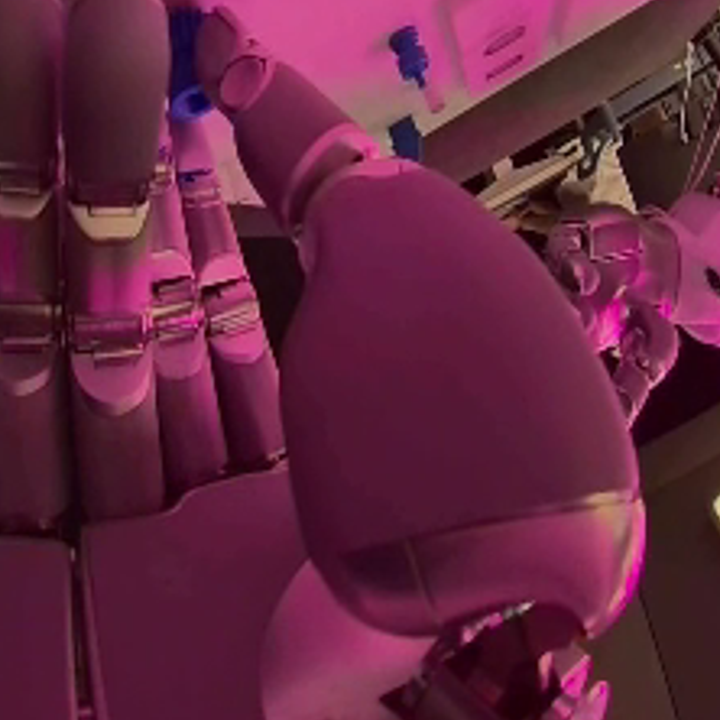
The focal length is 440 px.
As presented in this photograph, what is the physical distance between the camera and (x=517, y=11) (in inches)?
6.47

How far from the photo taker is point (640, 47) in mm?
362

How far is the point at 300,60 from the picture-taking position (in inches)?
5.53

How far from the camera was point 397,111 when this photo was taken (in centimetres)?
23.7

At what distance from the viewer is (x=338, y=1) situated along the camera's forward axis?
118mm

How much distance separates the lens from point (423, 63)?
158mm

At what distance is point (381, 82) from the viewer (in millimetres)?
192

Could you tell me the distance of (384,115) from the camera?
0.232 meters

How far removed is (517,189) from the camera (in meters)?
1.488
